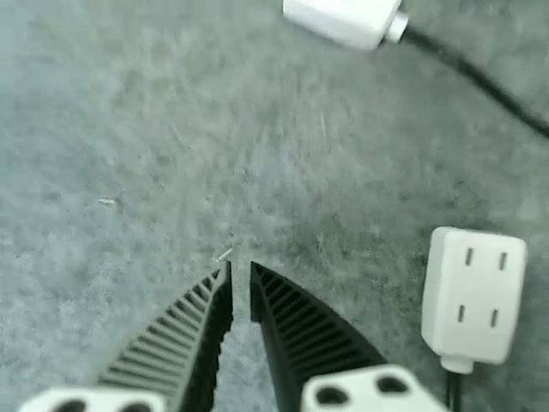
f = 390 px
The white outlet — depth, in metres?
0.132 metres.
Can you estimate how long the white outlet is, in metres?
0.051 metres.
